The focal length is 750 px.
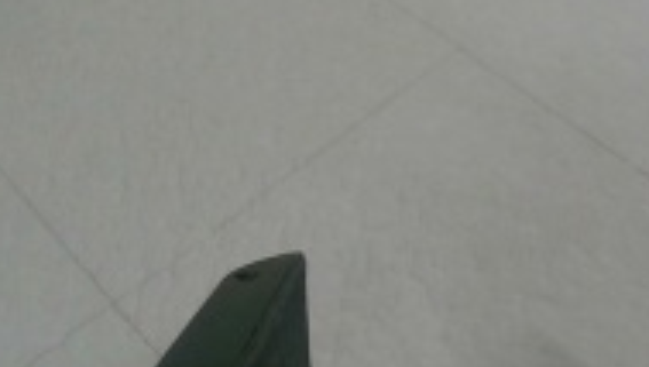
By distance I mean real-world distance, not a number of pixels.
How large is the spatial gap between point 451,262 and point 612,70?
0.062 m

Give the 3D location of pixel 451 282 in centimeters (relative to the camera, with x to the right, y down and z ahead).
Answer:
(2.4, 1.9, 13.7)

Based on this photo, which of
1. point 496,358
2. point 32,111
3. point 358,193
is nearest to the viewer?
point 496,358

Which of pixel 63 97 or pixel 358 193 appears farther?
pixel 63 97

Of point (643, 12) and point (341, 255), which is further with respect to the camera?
point (643, 12)

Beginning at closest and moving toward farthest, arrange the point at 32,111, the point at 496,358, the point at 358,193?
the point at 496,358
the point at 358,193
the point at 32,111

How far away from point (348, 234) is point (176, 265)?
34mm

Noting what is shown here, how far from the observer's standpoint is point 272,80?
175 mm

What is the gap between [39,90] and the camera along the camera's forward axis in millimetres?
182

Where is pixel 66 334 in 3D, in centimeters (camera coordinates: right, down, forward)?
(-4.7, 2.8, 14.3)

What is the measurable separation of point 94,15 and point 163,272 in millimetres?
78

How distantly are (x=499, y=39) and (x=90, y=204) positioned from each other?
96 millimetres

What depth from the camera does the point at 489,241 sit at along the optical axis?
142mm

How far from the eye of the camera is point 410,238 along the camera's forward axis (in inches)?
5.69

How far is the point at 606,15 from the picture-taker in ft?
0.569

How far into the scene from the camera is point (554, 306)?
13.1cm

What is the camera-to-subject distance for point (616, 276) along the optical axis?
0.133 metres

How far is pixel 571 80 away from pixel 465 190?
3.8 cm

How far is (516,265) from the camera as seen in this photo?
13.8 centimetres

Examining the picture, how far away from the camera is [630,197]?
143 millimetres

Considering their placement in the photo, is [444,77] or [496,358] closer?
[496,358]

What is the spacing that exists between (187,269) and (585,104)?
0.295ft

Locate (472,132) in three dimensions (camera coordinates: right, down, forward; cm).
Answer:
(3.2, -1.1, 15.8)
